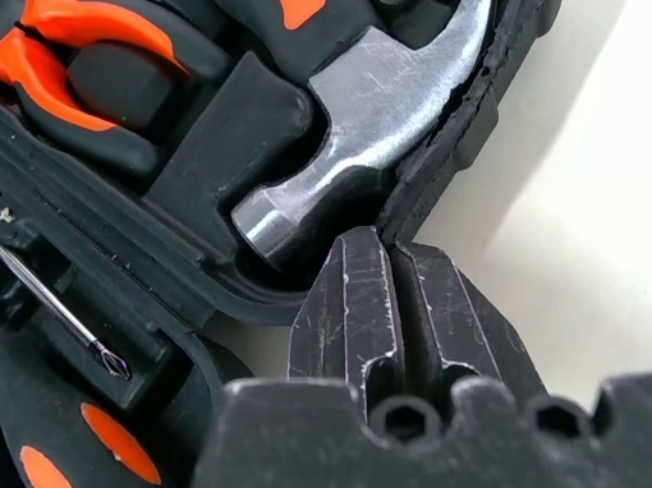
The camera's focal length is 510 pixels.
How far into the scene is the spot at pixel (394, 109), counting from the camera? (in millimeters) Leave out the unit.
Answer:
118
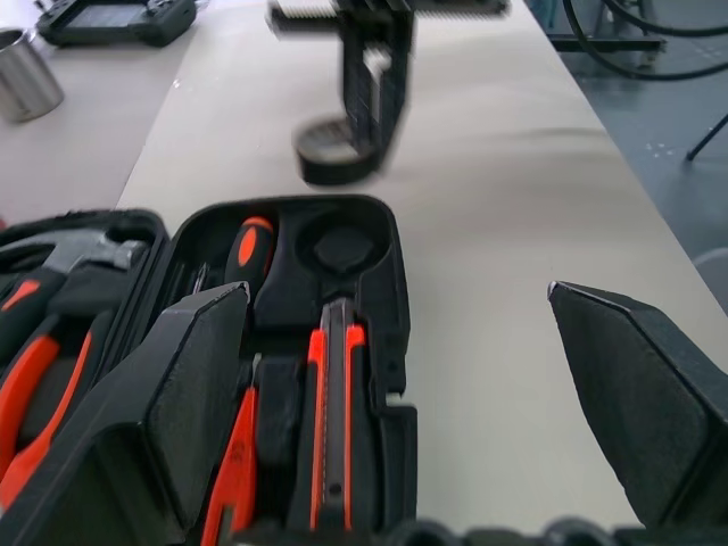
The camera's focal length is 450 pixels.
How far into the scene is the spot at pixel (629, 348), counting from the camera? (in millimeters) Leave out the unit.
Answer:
74
